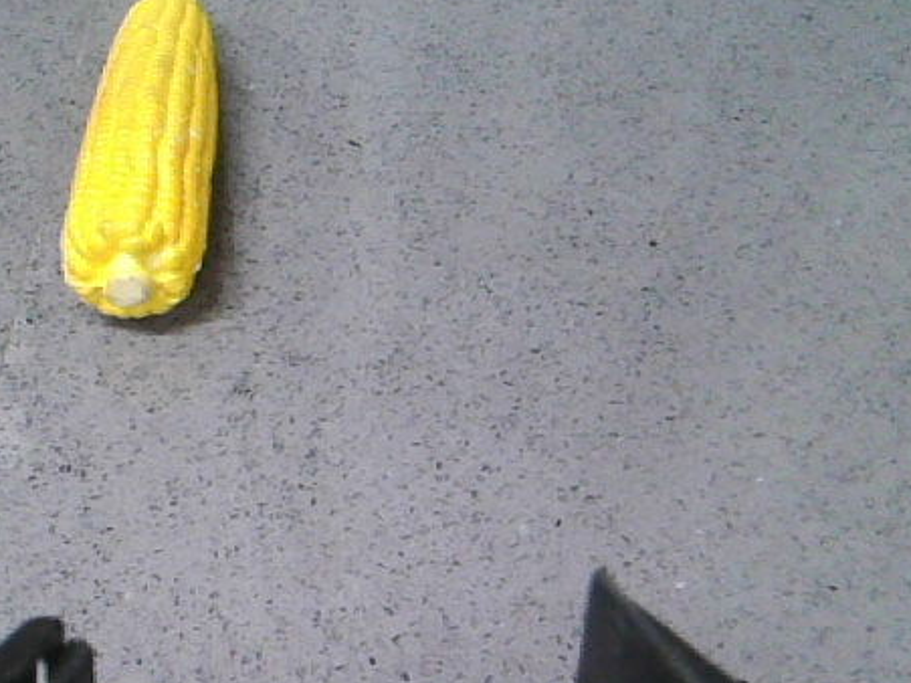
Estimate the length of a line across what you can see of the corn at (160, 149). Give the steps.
Real size: about 4.5 cm
Edge pixels: (84, 139), (212, 157)
Size in pixels = sqrt((212 - 84)^2 + (157 - 139)^2) = 129 px
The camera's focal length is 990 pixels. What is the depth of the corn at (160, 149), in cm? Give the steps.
Depth = focal length * real size / size in pixels = 990 * 4.5 / 129 = 34.5 cm
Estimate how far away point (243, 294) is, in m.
0.367
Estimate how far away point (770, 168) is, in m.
0.405
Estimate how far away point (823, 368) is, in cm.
34.6
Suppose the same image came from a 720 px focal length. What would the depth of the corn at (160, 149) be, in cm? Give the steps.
Depth = focal length * real size / size in pixels = 720 * 4.5 / 129 = 25.1 cm
